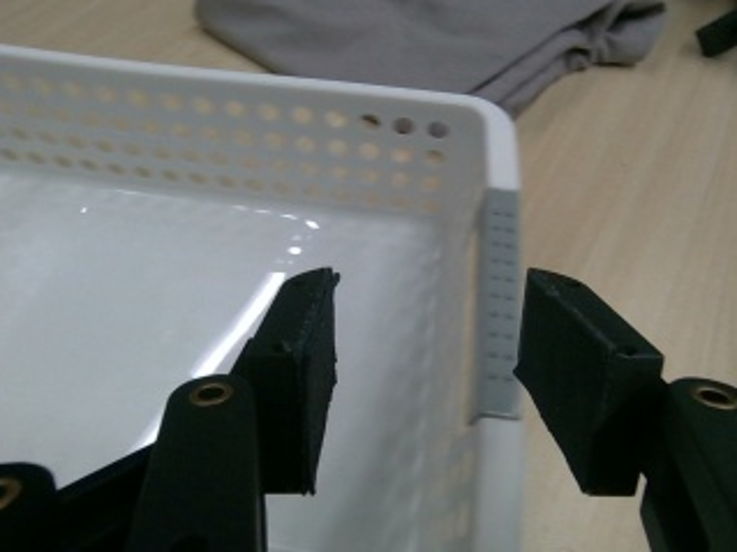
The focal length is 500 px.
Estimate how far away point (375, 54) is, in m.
0.316
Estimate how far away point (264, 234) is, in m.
0.252
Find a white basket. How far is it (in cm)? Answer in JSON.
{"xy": [121, 190], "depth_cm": 26.4}
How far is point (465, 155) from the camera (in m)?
0.217
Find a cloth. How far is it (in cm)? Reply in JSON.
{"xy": [481, 47], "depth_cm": 31.0}
